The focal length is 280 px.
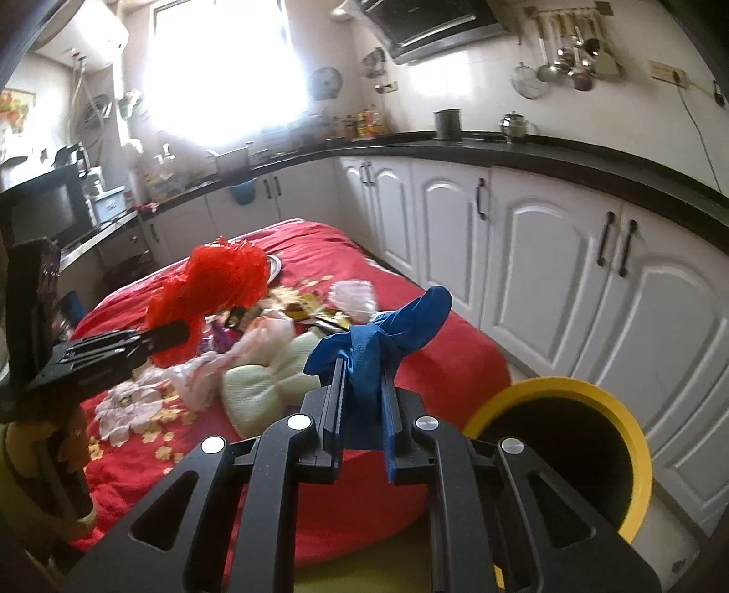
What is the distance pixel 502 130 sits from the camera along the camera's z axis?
88.2cm

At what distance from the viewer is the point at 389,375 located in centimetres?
10.1

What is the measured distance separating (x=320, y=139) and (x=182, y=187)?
3.680 ft

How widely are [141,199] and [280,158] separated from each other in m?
1.079

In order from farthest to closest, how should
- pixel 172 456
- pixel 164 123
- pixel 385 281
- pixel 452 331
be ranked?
pixel 164 123 → pixel 385 281 → pixel 452 331 → pixel 172 456

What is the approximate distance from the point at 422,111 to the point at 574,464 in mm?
1905

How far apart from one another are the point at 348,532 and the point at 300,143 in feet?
7.458

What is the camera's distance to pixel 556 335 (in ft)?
2.137

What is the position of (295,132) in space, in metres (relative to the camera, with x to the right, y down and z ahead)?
(-0.520, -1.293, 1.846)

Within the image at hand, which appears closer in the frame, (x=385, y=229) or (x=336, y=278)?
(x=336, y=278)

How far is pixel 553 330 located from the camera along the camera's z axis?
0.654 meters

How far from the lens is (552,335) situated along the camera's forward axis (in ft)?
2.171

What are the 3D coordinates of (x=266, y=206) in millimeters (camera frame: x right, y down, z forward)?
(-591, -569, 1581)

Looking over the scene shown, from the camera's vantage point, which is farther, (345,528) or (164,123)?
(164,123)

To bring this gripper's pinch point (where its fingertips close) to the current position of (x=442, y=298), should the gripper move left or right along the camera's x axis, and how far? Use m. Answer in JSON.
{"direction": "right", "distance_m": 0.035}

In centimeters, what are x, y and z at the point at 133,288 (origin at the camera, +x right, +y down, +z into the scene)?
(-67.8, -3.4, 62.2)

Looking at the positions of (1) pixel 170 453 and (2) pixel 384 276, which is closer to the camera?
(1) pixel 170 453

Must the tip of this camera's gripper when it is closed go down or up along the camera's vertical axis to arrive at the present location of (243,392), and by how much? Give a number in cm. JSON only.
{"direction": "down", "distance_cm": 5.6}

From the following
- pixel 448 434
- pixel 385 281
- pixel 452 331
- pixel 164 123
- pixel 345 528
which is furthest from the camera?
pixel 164 123

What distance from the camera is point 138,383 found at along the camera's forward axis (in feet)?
1.009

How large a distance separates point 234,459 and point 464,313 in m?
1.071

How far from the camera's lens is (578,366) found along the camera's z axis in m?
0.592

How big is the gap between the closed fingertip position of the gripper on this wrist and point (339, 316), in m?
0.226

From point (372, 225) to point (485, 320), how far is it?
2.811 ft

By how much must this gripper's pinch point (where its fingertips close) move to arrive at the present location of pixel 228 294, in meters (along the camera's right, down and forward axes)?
(-0.098, -0.040, 0.056)

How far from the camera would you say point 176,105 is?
4.409 ft

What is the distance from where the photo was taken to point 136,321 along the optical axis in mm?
443
